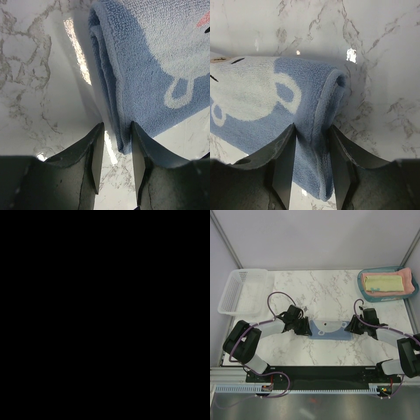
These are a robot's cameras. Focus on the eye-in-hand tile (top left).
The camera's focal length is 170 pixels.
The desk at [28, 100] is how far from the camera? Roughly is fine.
12 cm

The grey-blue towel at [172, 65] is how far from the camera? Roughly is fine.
14 cm

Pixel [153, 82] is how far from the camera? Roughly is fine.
14 cm

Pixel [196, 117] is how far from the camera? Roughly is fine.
22 cm

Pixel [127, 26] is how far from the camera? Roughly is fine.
10 cm

